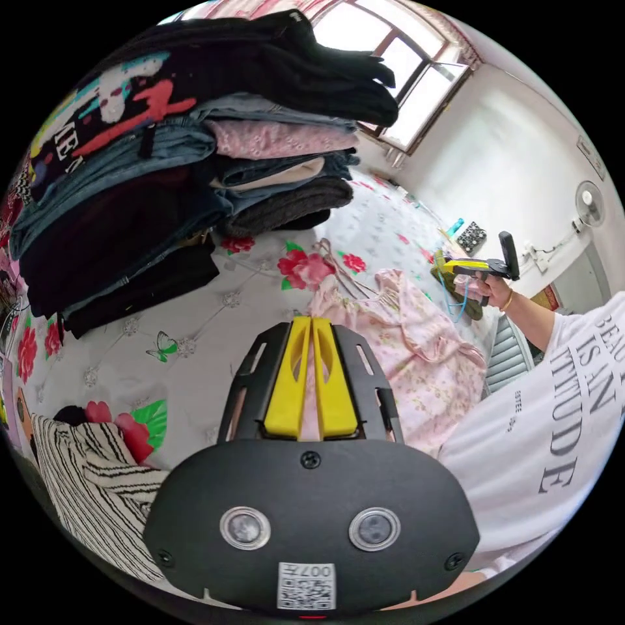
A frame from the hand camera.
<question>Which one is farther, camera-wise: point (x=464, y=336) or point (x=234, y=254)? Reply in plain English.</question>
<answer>Depth comparison of point (x=464, y=336) and point (x=234, y=254): the farther is point (x=464, y=336).</answer>
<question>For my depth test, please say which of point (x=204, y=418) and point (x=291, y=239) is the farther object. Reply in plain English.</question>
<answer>Between point (x=204, y=418) and point (x=291, y=239), the more distant from the lens is point (x=291, y=239).</answer>
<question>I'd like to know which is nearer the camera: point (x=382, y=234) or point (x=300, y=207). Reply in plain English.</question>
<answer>In this photo, of point (x=382, y=234) and point (x=300, y=207), the one closer to the camera is point (x=300, y=207).</answer>
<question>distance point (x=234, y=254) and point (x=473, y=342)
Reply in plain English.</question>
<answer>Straight-line distance, point (x=234, y=254) to point (x=473, y=342): 36.5 inches.</answer>
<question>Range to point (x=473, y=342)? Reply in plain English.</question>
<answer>Point (x=473, y=342) is at a depth of 23.8 inches.</answer>
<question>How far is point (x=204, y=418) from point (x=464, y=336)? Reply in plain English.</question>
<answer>From point (x=204, y=418) to point (x=464, y=336) it is 33.4 inches.</answer>
